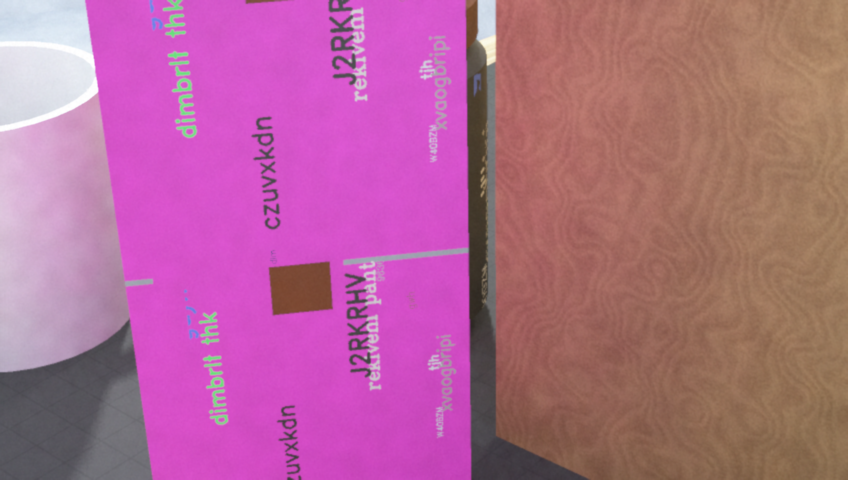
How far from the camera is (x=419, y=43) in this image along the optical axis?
0.259 meters

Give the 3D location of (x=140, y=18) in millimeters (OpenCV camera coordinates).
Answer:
(-48, -38, 249)

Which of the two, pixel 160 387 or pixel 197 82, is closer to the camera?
pixel 197 82

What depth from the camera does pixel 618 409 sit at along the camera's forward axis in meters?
0.356

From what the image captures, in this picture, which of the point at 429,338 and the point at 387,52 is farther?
the point at 429,338

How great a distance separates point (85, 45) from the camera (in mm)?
1839

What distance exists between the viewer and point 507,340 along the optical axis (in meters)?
0.372

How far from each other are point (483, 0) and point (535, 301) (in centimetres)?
149.7

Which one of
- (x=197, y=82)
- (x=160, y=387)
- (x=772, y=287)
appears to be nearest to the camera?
(x=197, y=82)

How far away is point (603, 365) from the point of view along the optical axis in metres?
0.353

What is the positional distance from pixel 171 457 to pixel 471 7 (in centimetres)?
15.9

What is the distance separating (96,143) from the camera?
1.360 feet

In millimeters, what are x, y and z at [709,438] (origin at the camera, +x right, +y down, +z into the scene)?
(67, 46, 340)

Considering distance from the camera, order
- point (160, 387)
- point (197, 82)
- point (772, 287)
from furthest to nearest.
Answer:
point (772, 287), point (160, 387), point (197, 82)

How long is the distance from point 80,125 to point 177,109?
0.517 feet

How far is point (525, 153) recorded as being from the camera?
0.343 m

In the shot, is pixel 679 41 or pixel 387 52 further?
pixel 679 41

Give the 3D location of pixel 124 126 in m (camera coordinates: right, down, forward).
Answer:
(-0.053, -0.020, 0.257)

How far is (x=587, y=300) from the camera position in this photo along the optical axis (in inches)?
13.73

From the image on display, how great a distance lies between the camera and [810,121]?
290mm

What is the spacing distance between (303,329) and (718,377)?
0.104 metres

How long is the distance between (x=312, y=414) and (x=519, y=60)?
97mm

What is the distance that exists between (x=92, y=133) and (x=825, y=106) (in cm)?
21.3
